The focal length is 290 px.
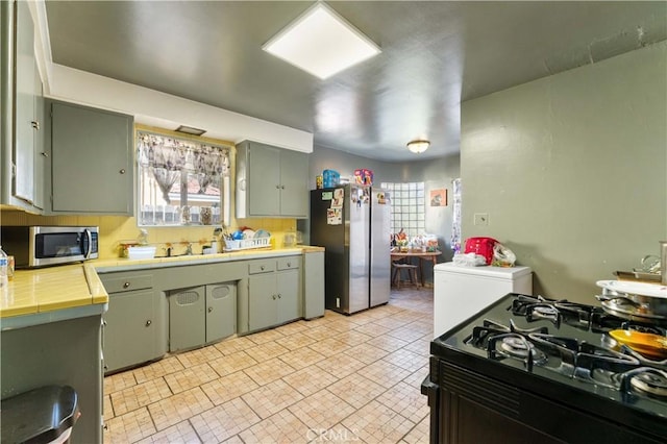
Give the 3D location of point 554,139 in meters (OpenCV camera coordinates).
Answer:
(1.88, -0.70, 2.42)

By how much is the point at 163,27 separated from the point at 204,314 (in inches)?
95.6

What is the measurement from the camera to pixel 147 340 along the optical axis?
8.21 ft

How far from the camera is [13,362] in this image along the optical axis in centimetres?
107

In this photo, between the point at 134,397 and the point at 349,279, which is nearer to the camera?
the point at 134,397

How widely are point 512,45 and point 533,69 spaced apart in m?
0.48

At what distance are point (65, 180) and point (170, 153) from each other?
1.02 meters

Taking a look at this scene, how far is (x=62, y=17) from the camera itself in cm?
175

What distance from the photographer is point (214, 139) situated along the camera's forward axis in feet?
11.5

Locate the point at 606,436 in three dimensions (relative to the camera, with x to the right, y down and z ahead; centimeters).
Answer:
(56, 44, 59)

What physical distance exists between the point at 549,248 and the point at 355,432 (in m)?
2.14

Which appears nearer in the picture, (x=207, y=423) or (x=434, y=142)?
(x=207, y=423)

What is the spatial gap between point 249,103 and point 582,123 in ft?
9.94

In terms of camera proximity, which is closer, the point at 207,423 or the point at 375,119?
the point at 207,423

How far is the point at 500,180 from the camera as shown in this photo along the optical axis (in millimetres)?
2746

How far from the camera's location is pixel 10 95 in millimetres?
1125

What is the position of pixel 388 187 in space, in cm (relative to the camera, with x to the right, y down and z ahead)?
(118, -75, 616)

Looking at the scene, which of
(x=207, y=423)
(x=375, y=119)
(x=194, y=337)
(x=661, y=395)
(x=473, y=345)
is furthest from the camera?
(x=375, y=119)

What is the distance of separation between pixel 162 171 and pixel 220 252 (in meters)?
1.09

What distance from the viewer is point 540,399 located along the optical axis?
0.67 meters

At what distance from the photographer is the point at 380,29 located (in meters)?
1.85

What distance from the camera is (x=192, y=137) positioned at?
332 centimetres

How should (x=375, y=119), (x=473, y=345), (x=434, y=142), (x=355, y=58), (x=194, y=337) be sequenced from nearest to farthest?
1. (x=473, y=345)
2. (x=355, y=58)
3. (x=194, y=337)
4. (x=375, y=119)
5. (x=434, y=142)
